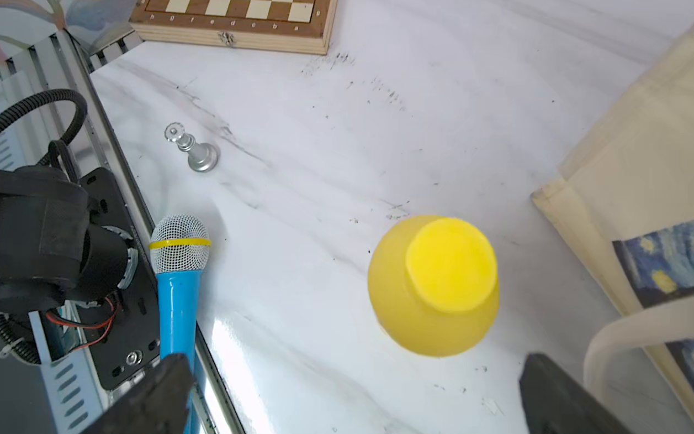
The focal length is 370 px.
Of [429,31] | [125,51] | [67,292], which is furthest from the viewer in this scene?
[125,51]

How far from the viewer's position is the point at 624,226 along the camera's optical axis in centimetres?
23.9

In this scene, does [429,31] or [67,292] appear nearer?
[67,292]

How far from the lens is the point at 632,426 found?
310 millimetres

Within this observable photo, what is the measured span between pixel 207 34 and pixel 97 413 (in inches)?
14.45

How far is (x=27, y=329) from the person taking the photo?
37.2 centimetres

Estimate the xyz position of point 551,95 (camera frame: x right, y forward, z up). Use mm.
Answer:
(221, 384, 124)

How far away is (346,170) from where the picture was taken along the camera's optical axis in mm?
383

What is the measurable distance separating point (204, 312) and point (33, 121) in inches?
11.98

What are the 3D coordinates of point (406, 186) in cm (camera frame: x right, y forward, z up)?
(6.0, 37.3, 3.1)

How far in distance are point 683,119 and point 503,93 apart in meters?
0.24

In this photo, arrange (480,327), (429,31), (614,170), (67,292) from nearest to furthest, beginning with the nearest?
1. (480,327)
2. (614,170)
3. (67,292)
4. (429,31)

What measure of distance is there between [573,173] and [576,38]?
0.23m

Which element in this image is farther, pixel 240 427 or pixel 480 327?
pixel 240 427

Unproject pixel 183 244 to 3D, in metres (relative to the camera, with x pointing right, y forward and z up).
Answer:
(-0.142, 0.331, -0.020)

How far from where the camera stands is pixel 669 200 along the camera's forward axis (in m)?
0.20

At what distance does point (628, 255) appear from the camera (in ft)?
0.82

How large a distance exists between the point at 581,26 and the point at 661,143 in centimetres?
30.1

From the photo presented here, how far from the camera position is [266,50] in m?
0.43

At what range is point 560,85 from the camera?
38.6cm

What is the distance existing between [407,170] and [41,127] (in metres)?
0.42

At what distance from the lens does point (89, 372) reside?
356mm

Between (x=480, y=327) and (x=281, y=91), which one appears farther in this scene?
(x=281, y=91)
